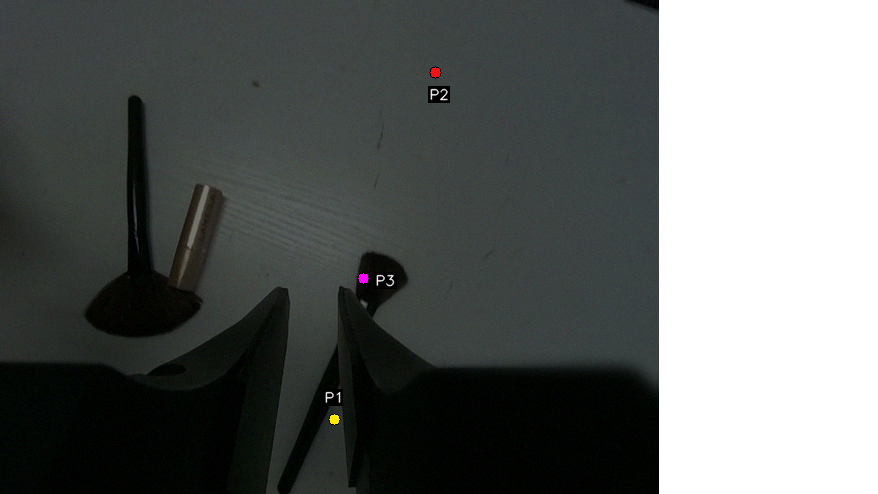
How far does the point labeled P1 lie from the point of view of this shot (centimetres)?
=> 30.4
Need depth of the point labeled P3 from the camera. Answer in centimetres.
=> 30.9
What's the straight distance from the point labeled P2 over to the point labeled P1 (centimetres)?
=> 29.1
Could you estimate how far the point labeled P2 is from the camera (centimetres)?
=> 33.5
